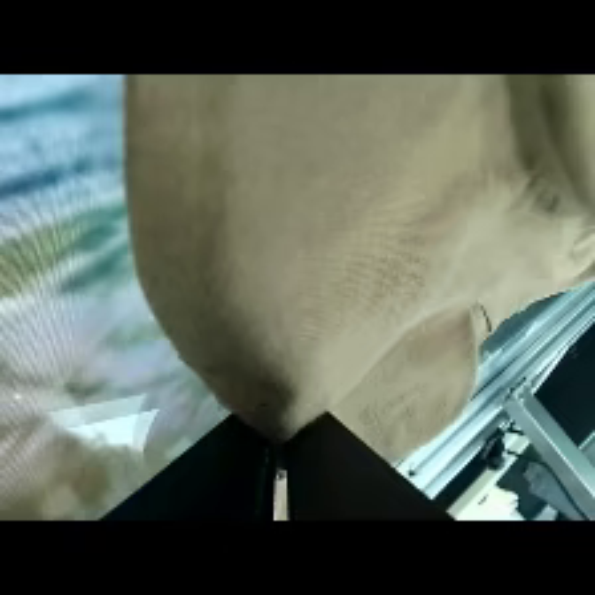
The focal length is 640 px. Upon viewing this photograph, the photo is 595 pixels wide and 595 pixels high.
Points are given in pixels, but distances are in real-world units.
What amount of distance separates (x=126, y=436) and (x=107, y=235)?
92 millimetres

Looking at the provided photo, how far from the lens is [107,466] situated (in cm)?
22.0

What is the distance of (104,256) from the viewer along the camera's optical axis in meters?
0.151

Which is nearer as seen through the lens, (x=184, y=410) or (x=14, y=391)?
(x=14, y=391)

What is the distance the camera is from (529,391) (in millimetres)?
551

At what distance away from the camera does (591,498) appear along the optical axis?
0.486 meters

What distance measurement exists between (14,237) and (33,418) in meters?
0.064

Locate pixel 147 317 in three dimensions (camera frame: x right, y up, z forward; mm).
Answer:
(-37, -3, 179)

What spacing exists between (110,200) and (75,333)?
0.039 metres

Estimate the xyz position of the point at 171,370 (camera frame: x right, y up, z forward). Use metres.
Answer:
(-0.034, -0.020, 0.208)

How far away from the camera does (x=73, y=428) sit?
19.0cm

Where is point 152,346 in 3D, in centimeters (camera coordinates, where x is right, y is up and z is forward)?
(-3.7, -1.2, 19.1)

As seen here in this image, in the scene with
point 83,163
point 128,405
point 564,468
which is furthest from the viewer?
point 564,468

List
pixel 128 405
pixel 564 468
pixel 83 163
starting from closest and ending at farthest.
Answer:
pixel 83 163 → pixel 128 405 → pixel 564 468

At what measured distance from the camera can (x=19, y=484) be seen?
0.190 m

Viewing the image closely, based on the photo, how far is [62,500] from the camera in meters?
0.214

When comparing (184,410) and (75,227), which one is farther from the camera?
(184,410)

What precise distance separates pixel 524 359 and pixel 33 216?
51.9 centimetres

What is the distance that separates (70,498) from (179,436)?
0.046 meters

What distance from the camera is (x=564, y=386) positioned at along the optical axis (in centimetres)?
66.5

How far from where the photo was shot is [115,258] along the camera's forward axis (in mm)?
154

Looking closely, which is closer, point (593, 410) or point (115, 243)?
point (115, 243)

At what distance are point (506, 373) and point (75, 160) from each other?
0.494m
